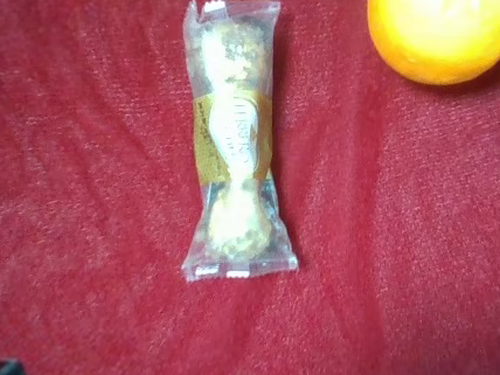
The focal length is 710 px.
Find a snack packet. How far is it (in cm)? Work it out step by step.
Pixel: (234, 139)
Endpoints: (240, 1), (240, 277)
Size in pixels = 277 - 1 = 276 px
Actual size ≈ 13.4 cm
Distance = focal length · actual size / size in pixels = 710 · 13.4 / 276 = 34.5 cm
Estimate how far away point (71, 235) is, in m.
0.36
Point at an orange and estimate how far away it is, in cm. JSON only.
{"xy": [450, 7], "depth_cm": 31.3}
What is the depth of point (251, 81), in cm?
33.5
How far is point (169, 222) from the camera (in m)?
0.36
